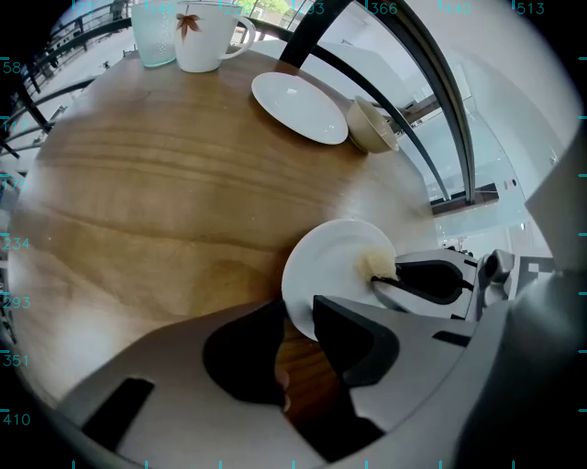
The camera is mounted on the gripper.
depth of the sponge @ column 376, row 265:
13.3 centimeters
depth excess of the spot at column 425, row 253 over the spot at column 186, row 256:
5.2 centimeters
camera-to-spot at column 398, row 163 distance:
31.0 centimeters
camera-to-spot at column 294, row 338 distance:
10.4 centimeters
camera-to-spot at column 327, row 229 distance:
11.9 centimeters
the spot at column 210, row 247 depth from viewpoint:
8.8 centimeters
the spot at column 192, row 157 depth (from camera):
8.9 centimeters
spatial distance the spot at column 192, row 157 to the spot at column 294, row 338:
17.5 centimeters
